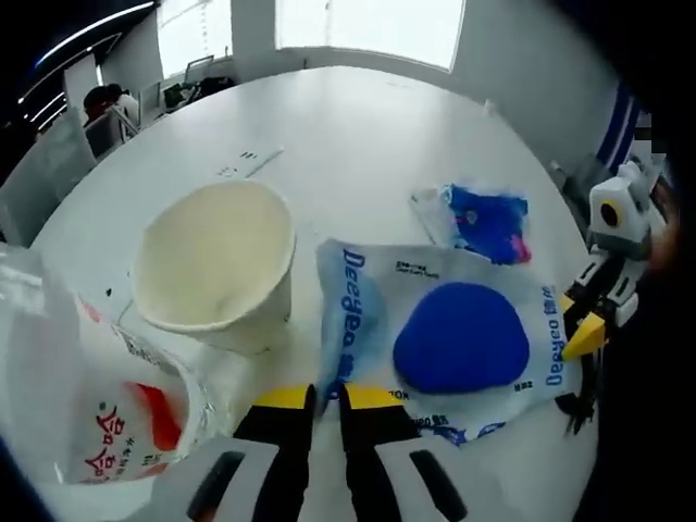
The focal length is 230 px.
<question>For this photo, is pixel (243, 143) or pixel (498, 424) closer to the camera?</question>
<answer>Pixel (498, 424)</answer>
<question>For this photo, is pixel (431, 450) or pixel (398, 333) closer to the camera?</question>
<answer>Pixel (431, 450)</answer>
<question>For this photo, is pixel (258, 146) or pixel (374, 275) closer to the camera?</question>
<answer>Pixel (374, 275)</answer>
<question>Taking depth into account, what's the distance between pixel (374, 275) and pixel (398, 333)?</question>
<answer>Approximately 39 mm</answer>
